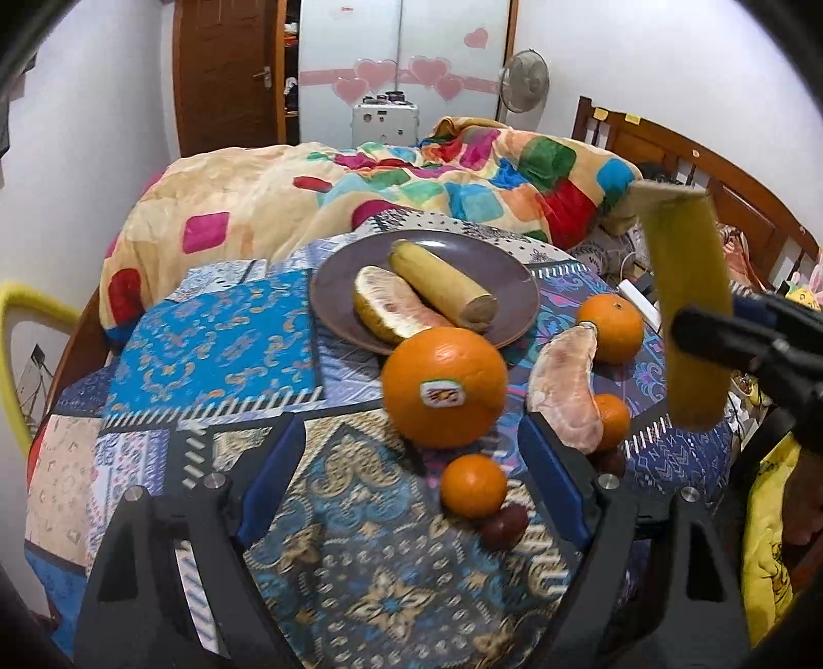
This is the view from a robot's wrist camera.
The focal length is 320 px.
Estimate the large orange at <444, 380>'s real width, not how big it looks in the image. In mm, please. 61
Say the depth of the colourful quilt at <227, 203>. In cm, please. 48.5
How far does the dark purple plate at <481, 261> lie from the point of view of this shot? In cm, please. 30.7
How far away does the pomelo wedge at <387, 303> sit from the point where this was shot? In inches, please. 8.7
